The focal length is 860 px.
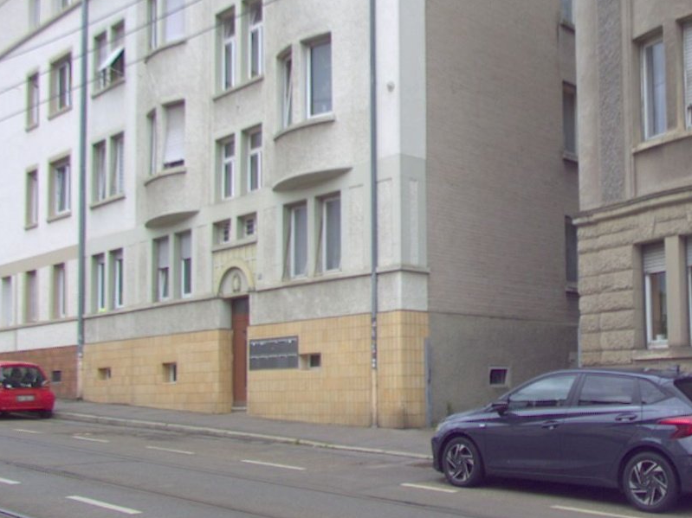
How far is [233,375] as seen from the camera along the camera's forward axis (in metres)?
21.8

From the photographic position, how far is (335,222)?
19.6 meters

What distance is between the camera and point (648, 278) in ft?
42.8

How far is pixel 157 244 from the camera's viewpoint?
2480cm

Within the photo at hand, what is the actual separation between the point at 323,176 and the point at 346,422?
5.23 m

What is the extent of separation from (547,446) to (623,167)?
595 cm

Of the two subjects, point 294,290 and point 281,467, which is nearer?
point 281,467

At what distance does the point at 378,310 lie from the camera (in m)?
17.4

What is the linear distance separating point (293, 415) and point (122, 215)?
32.8 ft

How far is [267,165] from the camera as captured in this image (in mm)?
20726

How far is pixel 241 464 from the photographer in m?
11.8

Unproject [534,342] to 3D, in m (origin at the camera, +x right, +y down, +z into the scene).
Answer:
(4.32, 1.84, 19.45)

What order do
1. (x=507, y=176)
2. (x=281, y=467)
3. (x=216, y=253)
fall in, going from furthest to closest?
(x=216, y=253)
(x=507, y=176)
(x=281, y=467)

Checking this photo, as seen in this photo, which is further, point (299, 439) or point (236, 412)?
point (236, 412)

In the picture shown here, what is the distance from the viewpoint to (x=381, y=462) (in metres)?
12.0

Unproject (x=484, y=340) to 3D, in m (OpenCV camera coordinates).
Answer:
(2.96, 1.69, 18.30)

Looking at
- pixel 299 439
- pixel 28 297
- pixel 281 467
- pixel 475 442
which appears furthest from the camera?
pixel 28 297

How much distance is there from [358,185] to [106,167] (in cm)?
1179

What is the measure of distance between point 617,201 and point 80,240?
19.2m

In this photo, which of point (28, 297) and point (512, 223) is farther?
point (28, 297)

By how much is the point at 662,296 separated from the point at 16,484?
30.6ft

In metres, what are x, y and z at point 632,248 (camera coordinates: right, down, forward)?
(4.48, -0.18, 13.12)

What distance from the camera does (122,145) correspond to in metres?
26.5
